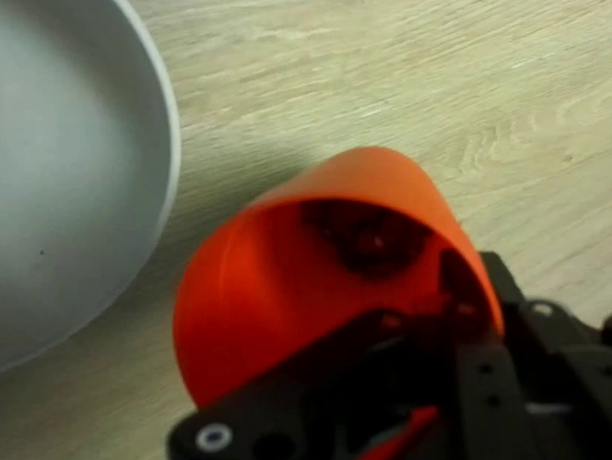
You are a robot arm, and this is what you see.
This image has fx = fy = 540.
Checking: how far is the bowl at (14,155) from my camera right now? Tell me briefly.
Its depth is about 21.9 centimeters.
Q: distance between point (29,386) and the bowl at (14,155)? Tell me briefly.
About 12.3 centimeters.
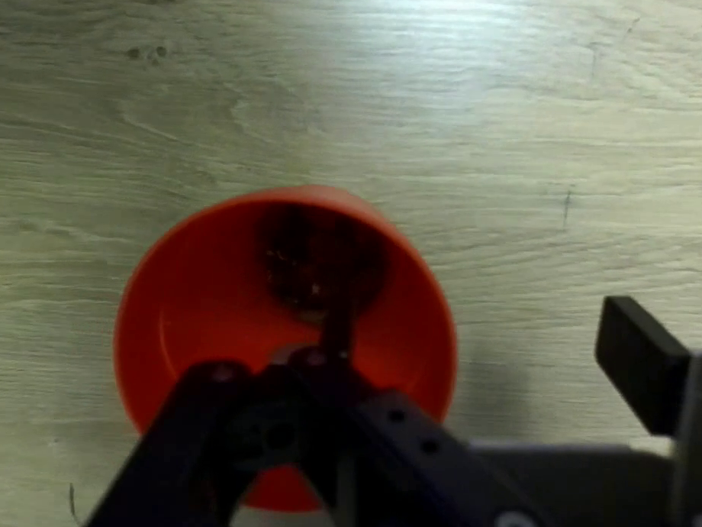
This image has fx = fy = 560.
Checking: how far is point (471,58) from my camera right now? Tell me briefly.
Its depth is about 24.0 centimeters.
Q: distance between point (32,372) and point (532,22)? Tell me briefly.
About 28.3 centimeters.
